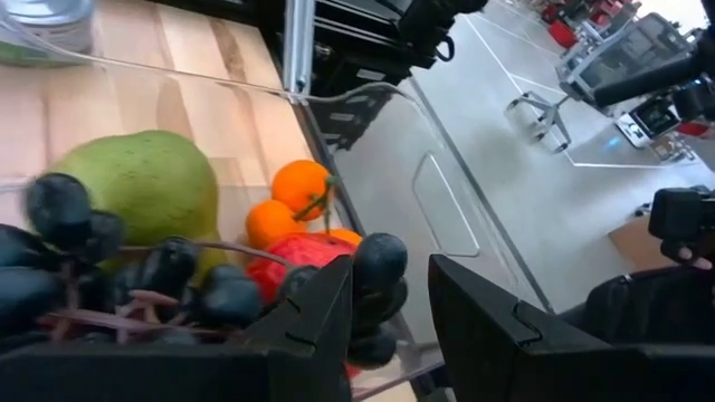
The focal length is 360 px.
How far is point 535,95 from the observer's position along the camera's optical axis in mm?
3367

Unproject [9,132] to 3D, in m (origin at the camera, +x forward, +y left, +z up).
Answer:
(0.205, 0.200, 0.041)

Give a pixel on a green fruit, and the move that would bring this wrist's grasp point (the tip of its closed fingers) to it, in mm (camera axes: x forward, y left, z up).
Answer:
(146,184), offset (41, 100, 27)

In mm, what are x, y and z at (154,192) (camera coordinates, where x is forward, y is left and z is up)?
(152, 87, 5)

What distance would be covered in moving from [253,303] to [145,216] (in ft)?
0.206

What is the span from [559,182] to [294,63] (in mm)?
2913

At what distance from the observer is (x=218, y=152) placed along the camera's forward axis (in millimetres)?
273

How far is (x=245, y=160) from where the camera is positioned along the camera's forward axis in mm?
283

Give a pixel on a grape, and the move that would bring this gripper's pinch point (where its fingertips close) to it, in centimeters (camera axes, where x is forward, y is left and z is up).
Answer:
(380, 262), offset (-1.0, 0.5, 0.3)

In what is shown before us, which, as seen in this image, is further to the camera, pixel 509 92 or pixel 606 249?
pixel 509 92

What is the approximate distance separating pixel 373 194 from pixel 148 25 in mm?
243

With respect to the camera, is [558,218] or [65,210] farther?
[558,218]

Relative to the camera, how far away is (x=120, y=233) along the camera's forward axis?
0.133 m

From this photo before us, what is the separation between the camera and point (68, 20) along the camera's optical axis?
0.225 m

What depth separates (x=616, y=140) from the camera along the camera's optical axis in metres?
4.086

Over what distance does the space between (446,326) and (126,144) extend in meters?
0.149

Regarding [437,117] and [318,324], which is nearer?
[318,324]

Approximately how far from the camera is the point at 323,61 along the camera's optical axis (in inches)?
18.69

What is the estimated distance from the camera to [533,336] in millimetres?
61
